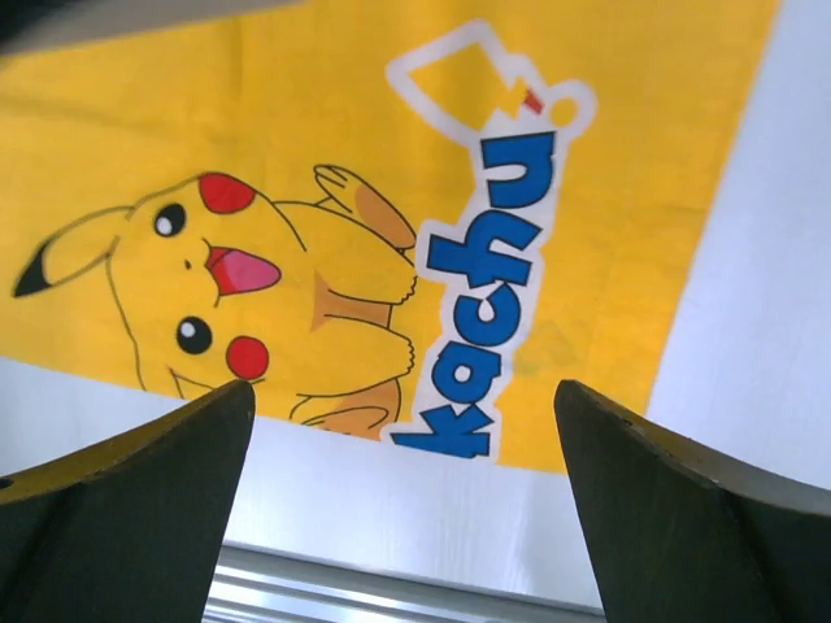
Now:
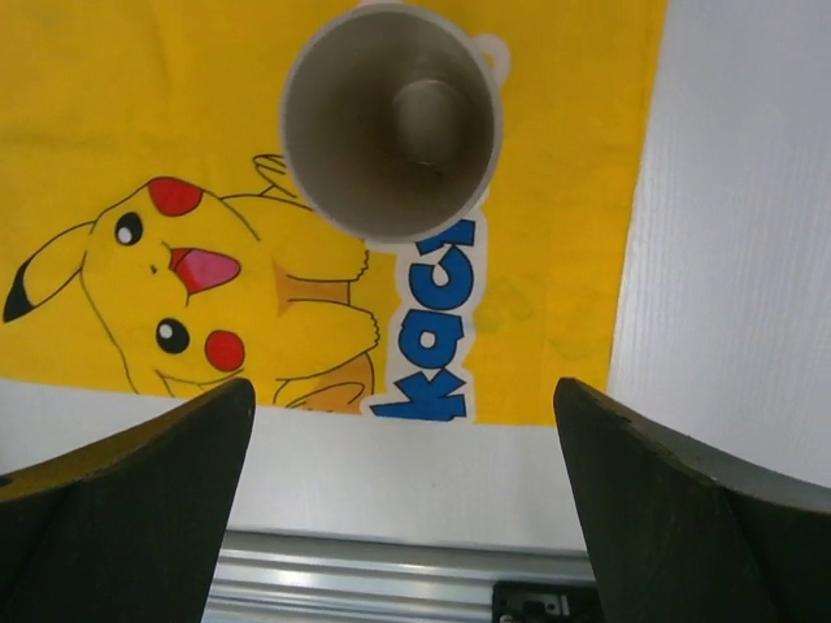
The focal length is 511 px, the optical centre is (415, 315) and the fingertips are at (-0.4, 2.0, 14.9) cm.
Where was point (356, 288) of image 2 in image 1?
[398, 313]
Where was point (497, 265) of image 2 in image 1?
[547, 308]
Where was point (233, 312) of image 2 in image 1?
[263, 319]
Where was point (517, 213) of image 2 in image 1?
[575, 260]
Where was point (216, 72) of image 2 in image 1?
[292, 75]
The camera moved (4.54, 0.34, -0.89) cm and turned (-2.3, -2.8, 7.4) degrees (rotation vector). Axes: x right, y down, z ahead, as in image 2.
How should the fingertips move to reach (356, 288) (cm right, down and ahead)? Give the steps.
Match in image 1: (398, 313)
Lens distortion: small
Corrected for the turn = (398, 313) rotated by (2.3, 2.8, -7.4) degrees = (421, 293)
Disparity in x = 421 - 356 = 65 px
Pixels from centre = 421 - 415 = 6 px
Depth = (focal length * move right - pixels from centre * move ahead) / disparity = (511 * 4.54 - 6 * (-0.89)) / 65 = (2319.94 - (-5.34)) / 65 = 2325.28 / 65 = 35.8 cm
Right of the camera = (x - centre x) * depth / focal length = (356 - 415) * 35.8 / 511 = -4.1 cm
Down from the camera = (y - centre y) * depth / focal length = (288 - 315) * 35.8 / 511 = -1.9 cm
Offset = (right, down, depth) - fingertips = (-4.1, -1.9, 35.8) - (-0.4, 2.0, 14.9) = (-3.7, -3.9, 20.9) cm
Between the fingers? no
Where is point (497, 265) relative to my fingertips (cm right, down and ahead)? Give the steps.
Match in image 1: (547, 308)
Lens distortion: small
Corrected for the turn = (547, 308) rotated by (2.3, 2.8, -7.4) degrees = (571, 268)
Disparity in x = 571 - 497 = 74 px
Pixels from centre = 571 - 415 = 156 px
Depth = (focal length * move right - pixels from centre * move ahead) / disparity = (511 * 4.54 - 156 * (-0.89)) / 74 = (2319.94 - (-138.84)) / 74 = 2458.78 / 74 = 33.2 cm
Right of the camera = (x - centre x) * depth / focal length = (497 - 415) * 33.2 / 511 = 5.3 cm
Down from the camera = (y - centre y) * depth / focal length = (265 - 315) * 33.2 / 511 = -3.2 cm
Offset = (right, down, depth) - fingertips = (5.3, -3.2, 33.2) - (-0.4, 2.0, 14.9) = (5.7, -5.2, 18.3) cm
Between the fingers? no
